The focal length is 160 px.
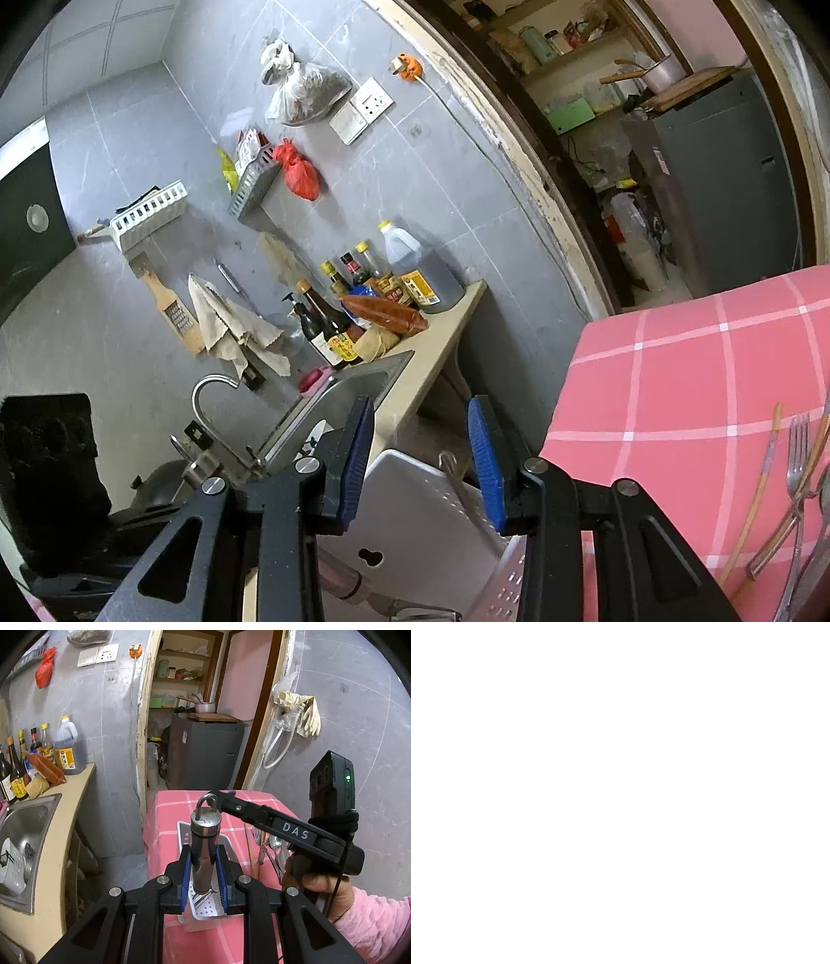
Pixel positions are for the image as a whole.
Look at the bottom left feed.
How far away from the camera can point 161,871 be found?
1.000ft

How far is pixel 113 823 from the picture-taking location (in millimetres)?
844

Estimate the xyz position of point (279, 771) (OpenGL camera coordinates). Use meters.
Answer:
(0.510, 0.250, -0.945)

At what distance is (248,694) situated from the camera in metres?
1.079

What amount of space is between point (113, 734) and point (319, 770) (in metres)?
0.714

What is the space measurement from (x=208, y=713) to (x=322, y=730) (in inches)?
38.30

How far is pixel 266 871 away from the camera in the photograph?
33.9 cm

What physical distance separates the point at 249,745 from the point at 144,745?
68.2 cm

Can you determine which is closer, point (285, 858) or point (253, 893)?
point (253, 893)

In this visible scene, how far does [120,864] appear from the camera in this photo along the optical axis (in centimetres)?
101.1

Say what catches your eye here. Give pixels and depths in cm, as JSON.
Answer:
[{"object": "metal peeler", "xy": [206, 838], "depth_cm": 9.9}, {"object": "fork", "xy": [257, 835], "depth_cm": 42.4}, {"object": "white tray", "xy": [206, 910], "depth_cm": 24.7}, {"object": "pink checked worktop", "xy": [164, 825], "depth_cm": 39.7}]

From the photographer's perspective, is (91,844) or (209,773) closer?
(91,844)

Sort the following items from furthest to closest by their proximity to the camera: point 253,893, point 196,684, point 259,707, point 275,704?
1. point 196,684
2. point 259,707
3. point 275,704
4. point 253,893

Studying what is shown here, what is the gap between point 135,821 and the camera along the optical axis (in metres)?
0.905

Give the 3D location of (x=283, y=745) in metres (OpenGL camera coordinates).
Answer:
(0.494, 0.392, -0.824)

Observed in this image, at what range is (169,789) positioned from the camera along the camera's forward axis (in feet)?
5.753

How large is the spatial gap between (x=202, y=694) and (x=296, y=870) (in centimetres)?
208.5

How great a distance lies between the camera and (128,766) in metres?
0.674
